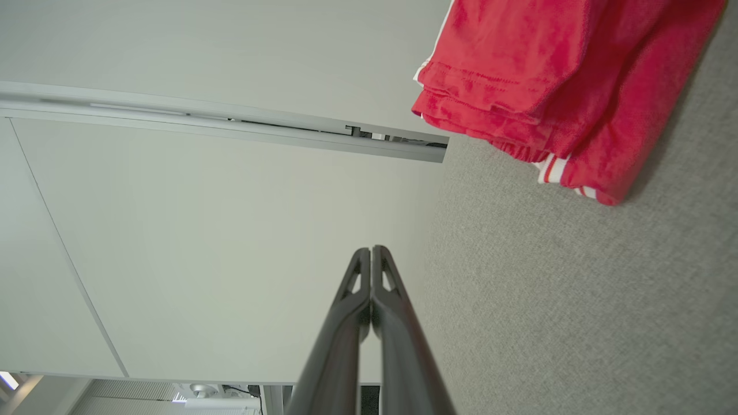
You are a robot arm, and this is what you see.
Does the surface at <146, 160> lie farther from the camera than the surface at <521, 262>? True or false?
Answer: True
Find the depth of the surface at <612, 53>. Use inches.
Answer: Approximately 5.0 inches
Along the viewing direction, how far away is the surface at <659, 87>? Use inches.
Answer: Approximately 4.7 inches
What is the true 3D distance from the surface at <612, 53> to the surface at <521, 262>? Use inches.
Answer: Approximately 5.4 inches
distance from the surface at <60, 278> to the surface at <624, 91>? Use inches.
Answer: Approximately 50.8 inches
For this photo, is the surface at <624, 91> or the surface at <60, 278> closer to the camera?
Answer: The surface at <624, 91>
What's the length of the vector from the surface at <146, 160> to the surface at <659, 87>? Use inches.
Answer: Approximately 35.0 inches
What depth would a depth sensor at the camera report for the surface at <279, 320>? Use inches.
Answer: Approximately 36.8 inches
